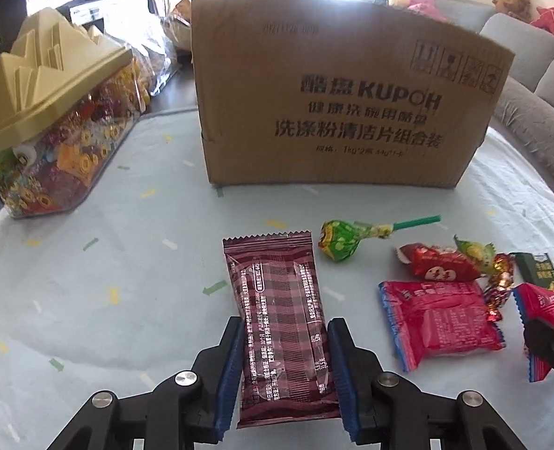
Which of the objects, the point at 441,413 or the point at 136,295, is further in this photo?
the point at 136,295

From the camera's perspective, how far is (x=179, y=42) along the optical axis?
36.1cm

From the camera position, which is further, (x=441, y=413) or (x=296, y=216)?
(x=296, y=216)

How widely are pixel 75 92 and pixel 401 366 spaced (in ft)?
1.01

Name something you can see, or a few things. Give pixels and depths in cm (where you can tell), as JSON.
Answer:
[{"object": "green lollipop", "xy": [346, 239], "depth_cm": 16.8}, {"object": "KUPOH cardboard box", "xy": [337, 94], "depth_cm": 17.2}, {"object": "maroon plaid snack bar", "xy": [278, 323], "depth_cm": 11.8}, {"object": "gold lid", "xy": [48, 119]}]

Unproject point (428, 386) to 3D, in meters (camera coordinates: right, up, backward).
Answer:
(0.082, -0.085, -0.121)

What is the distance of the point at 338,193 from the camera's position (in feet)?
0.74

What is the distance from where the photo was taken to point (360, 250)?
7.34 inches

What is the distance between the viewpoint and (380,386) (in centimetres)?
6.7

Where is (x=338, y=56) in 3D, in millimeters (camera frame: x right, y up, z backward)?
(36, 104, -152)

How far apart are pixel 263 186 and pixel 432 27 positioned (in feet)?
0.57

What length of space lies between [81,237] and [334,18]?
233mm

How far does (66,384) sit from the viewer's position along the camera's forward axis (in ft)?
0.37

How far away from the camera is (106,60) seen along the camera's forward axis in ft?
0.74

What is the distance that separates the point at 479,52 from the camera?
5.37 inches

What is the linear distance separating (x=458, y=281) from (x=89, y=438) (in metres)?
0.20

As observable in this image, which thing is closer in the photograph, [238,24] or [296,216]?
[238,24]

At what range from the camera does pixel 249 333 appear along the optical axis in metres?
0.12
